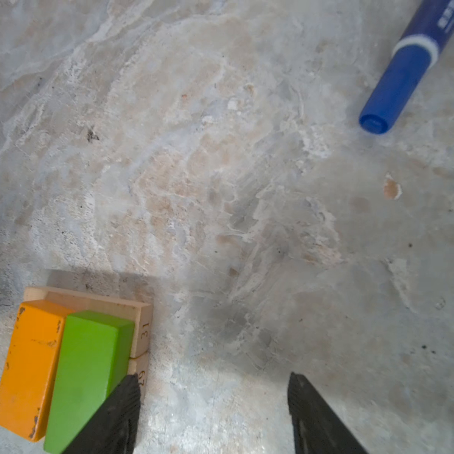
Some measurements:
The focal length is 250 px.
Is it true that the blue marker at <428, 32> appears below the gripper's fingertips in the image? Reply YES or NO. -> NO.
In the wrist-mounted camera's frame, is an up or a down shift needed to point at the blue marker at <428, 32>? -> Up, toward the blue marker at <428, 32>.
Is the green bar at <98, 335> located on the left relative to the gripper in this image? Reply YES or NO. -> YES
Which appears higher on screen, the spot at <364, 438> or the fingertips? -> In the picture, the fingertips appear higher than the spot at <364, 438>.
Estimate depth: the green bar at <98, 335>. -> It's 12.1 centimeters away.
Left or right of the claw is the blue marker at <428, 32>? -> Right, as far as I can tell.
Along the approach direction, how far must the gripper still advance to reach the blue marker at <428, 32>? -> Estimated 7.5 centimeters.
